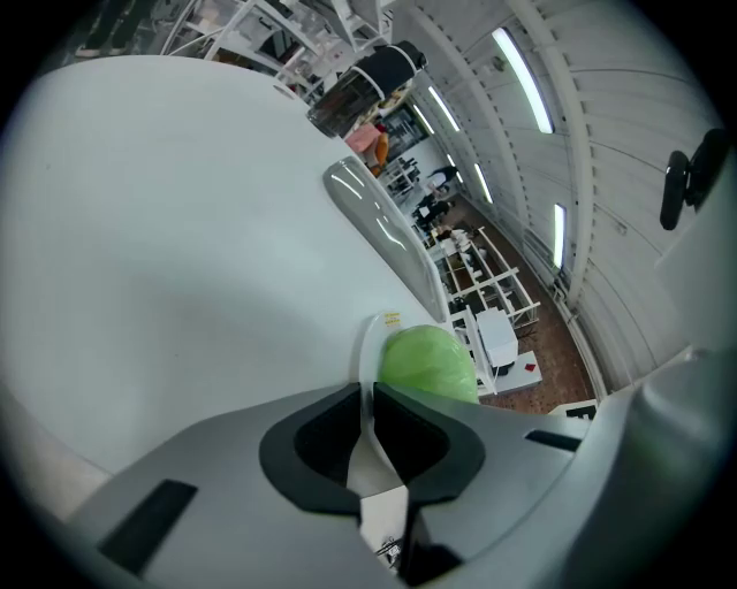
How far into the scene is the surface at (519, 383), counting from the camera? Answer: 2.05 m
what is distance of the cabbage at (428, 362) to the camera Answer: 0.12 m
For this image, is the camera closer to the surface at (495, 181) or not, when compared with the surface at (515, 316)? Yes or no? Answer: no
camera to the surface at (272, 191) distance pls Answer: 0.12 m
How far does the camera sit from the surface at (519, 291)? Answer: 2.93 m
